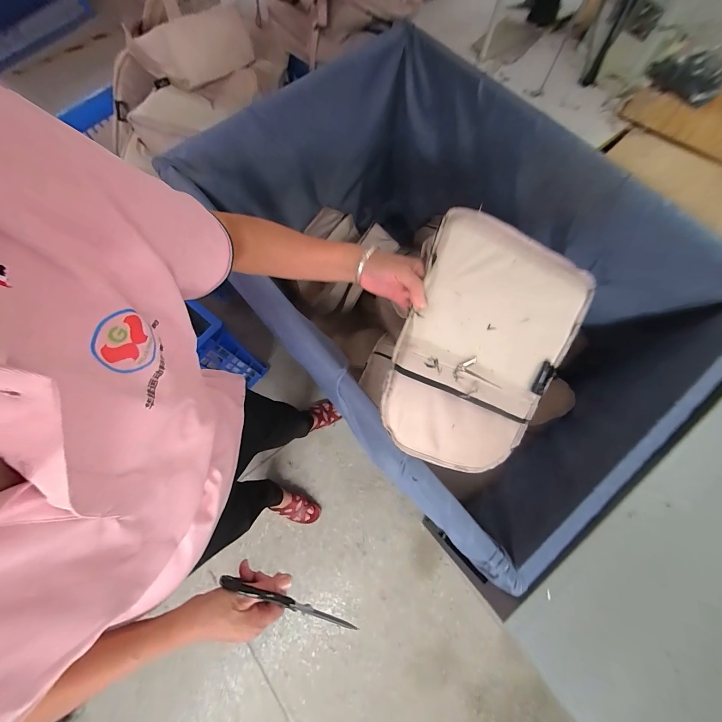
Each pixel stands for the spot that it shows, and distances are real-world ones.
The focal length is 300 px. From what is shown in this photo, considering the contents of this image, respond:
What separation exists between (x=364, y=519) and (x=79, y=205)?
1210 millimetres

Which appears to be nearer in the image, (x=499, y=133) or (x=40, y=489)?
(x=40, y=489)

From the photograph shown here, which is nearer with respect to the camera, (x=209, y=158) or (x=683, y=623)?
(x=683, y=623)

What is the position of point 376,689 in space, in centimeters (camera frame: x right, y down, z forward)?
(5.1, 109.2, 100.6)

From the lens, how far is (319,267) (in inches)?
17.37

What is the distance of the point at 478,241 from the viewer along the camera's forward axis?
44.8 cm

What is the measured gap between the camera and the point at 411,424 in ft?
1.547

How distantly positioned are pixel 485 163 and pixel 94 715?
2.218 metres

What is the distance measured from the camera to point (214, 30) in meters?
0.847

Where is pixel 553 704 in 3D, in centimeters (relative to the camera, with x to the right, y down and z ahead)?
(61.2, 109.5, 96.6)

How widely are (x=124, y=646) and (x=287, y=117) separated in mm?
1118

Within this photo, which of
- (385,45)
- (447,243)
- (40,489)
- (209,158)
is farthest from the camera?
(385,45)

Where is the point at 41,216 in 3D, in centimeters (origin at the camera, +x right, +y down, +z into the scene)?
(-17.2, -7.8, 16.3)

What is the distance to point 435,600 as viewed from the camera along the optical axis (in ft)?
3.482

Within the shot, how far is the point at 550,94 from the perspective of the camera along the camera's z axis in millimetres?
811

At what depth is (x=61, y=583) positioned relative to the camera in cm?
19.2

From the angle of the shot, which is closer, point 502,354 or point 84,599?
point 84,599

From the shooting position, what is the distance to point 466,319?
1.449 ft

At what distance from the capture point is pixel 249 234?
41.3 cm

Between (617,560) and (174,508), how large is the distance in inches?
27.84

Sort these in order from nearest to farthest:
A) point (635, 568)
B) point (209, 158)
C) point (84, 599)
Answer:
point (84, 599) < point (635, 568) < point (209, 158)

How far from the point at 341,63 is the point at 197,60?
1.462 feet

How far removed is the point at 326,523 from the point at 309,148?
1.297 m
